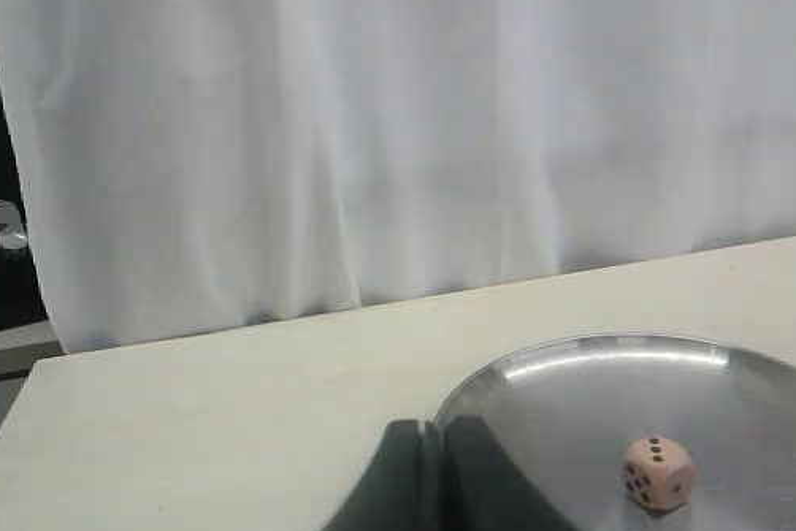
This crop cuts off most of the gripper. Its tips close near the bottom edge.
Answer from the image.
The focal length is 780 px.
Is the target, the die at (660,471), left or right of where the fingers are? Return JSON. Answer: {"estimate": "right"}
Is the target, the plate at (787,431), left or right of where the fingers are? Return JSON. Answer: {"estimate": "right"}
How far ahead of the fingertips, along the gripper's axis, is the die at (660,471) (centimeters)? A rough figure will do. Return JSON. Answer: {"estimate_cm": 24}
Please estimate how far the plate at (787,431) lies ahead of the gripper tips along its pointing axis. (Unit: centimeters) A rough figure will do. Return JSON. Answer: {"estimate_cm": 30}
